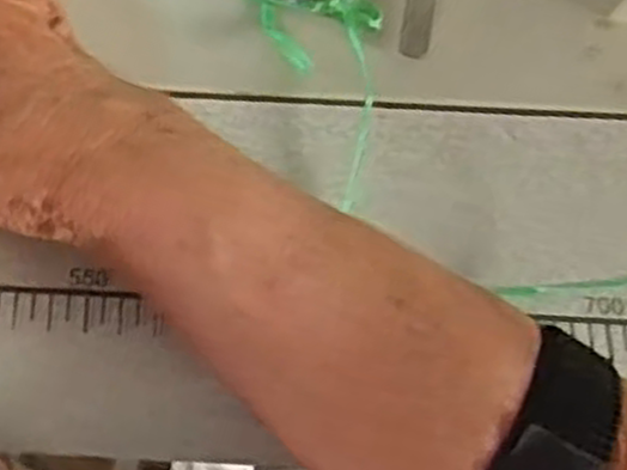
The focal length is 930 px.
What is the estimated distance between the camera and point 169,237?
8.84 inches

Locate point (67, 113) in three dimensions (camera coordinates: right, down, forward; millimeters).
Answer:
(-61, -31, 226)

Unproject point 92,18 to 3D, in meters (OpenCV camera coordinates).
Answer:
(-0.070, -0.070, 0.290)

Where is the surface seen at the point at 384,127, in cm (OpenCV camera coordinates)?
(2.1, -3.4, 30.1)

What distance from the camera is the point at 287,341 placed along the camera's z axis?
0.227 metres

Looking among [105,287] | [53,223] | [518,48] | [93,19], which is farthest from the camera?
[518,48]

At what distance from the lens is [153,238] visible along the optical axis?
22.4cm

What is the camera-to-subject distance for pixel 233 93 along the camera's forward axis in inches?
11.62

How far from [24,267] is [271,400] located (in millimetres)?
84

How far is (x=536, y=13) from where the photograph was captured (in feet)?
1.074

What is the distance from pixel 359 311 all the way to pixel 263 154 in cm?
7.9

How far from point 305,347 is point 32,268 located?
8.7cm

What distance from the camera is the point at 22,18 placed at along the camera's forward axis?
243mm

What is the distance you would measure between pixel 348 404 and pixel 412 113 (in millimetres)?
113

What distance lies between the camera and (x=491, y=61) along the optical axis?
316mm

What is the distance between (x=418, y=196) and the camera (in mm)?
297

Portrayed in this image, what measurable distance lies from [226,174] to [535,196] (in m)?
0.113

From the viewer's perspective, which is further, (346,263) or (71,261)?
(71,261)

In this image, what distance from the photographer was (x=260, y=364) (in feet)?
0.749

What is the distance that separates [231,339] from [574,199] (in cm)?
13.1

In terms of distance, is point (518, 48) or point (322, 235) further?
point (518, 48)

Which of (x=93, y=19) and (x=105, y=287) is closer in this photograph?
(x=105, y=287)

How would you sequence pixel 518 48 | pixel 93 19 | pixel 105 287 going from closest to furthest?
pixel 105 287 < pixel 93 19 < pixel 518 48
